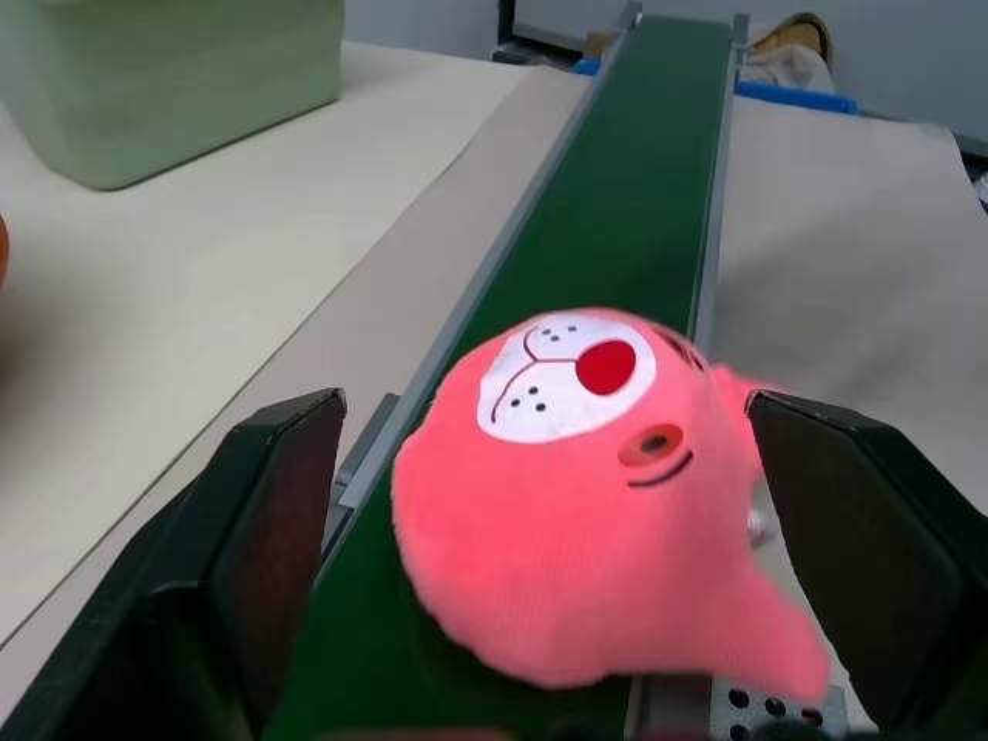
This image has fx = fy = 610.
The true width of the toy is 3.3 inches.
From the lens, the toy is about 5.1 inches away.
